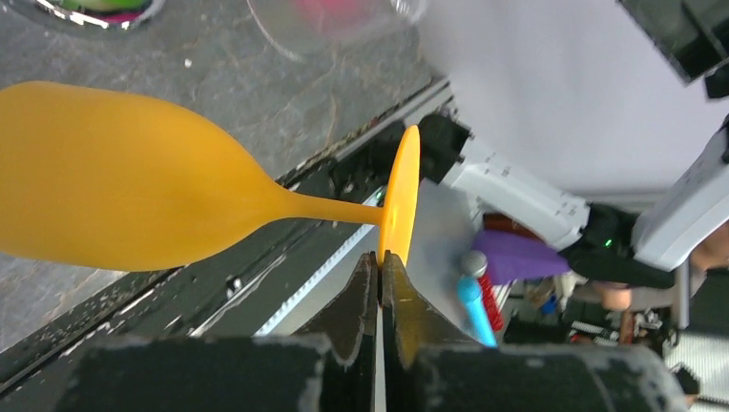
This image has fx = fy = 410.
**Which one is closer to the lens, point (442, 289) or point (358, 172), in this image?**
point (358, 172)

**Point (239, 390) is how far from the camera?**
approximately 3.1 cm

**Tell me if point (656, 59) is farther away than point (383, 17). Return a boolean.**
true

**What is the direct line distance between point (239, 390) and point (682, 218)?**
approximately 54.6 cm

